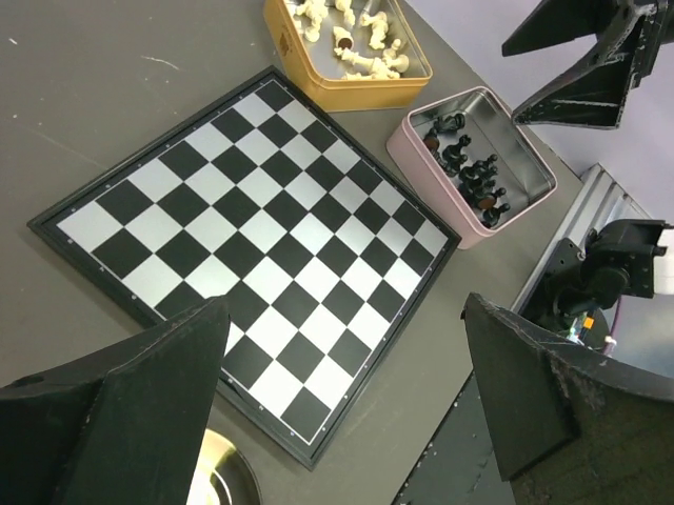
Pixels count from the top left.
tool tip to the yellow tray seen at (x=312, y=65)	40.1 centimeters.
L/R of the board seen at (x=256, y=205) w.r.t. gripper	Left.
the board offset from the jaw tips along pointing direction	22.5 centimeters.
